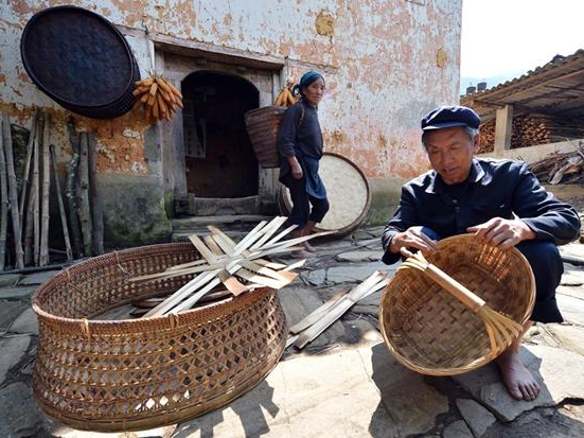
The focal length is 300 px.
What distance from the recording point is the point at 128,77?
2.97 meters

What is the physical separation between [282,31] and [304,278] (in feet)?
11.1

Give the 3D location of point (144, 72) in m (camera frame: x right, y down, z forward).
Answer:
(-1.66, -1.65, 3.41)

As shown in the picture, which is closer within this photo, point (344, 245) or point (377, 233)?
point (344, 245)

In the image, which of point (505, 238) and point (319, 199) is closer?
point (505, 238)

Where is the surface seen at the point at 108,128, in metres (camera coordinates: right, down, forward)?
(-1.99, -0.98, 3.28)

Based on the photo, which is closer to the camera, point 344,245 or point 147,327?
point 147,327

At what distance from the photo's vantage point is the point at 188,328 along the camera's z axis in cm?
111

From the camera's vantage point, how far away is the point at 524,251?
1.23 meters

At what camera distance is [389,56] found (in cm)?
479

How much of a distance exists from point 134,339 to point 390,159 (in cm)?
468

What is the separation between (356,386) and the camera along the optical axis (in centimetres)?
125

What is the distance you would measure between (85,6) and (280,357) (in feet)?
12.8

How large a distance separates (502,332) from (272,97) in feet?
13.3

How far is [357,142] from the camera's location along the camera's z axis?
4689mm

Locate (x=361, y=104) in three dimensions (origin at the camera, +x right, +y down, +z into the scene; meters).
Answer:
(1.07, -1.76, 4.67)

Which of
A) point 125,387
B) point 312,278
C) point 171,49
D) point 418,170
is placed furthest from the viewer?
point 418,170

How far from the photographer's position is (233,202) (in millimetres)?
4368

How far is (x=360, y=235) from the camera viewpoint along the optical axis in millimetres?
4161

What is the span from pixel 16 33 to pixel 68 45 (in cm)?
66

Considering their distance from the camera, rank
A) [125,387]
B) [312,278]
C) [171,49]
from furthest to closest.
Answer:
[171,49], [312,278], [125,387]

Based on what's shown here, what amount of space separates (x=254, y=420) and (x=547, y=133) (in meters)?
12.5

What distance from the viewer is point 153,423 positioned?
1046 mm
